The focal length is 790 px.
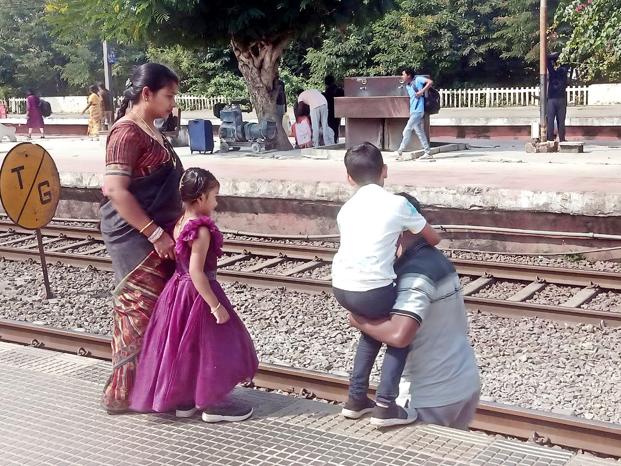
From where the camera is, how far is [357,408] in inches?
145

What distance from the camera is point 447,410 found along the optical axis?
352 cm

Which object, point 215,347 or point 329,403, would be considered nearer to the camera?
point 215,347

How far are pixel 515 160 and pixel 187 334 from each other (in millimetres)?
10038

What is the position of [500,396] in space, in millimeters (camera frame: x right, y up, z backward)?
(1129, -969, -4699)

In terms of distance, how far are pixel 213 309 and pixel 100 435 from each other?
0.78 meters

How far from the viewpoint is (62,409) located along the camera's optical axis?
3.96 meters

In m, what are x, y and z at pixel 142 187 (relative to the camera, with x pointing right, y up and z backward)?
(-0.78, 0.21, -3.69)

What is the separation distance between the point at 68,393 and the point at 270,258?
15.3ft

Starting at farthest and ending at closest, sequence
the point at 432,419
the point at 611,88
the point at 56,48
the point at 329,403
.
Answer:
the point at 56,48 → the point at 611,88 → the point at 329,403 → the point at 432,419

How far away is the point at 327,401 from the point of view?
4.70 m

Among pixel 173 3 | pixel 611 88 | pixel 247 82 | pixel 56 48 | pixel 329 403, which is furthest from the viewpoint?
pixel 56 48

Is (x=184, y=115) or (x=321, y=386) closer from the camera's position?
(x=321, y=386)

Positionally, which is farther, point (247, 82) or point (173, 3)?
point (247, 82)

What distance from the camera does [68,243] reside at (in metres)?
10.0

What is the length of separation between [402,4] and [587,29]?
80.8ft

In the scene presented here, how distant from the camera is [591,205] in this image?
26.9 feet

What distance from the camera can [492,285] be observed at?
7.37 m

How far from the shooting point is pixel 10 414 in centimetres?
392

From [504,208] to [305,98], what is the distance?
7941 millimetres

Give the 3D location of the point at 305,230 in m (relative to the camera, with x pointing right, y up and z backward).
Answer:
(-0.06, 0.04, -10.12)

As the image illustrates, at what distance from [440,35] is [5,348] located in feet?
104

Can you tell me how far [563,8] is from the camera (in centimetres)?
1238
